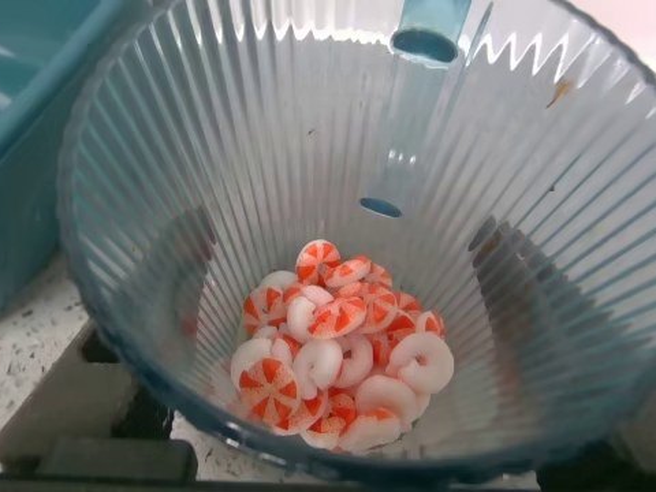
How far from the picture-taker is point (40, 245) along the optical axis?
144 millimetres

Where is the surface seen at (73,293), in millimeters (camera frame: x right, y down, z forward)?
(-97, 18, 162)

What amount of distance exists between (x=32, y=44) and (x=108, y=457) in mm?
223

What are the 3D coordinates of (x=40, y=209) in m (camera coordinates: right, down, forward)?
(-0.087, -0.011, 0.129)

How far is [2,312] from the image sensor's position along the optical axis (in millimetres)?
156

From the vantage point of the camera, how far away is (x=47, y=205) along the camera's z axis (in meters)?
0.13

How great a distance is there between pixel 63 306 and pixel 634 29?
0.945 feet

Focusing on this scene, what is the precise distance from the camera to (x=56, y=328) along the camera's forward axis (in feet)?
0.51

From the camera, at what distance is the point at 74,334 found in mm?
154

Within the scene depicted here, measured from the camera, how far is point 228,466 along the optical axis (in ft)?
0.45

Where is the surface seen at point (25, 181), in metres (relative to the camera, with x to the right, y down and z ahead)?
(-0.080, -0.017, 0.112)

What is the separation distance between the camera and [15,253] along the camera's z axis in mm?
130

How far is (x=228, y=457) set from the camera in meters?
0.14

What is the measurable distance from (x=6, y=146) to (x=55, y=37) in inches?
5.49

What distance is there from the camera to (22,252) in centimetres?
13.5
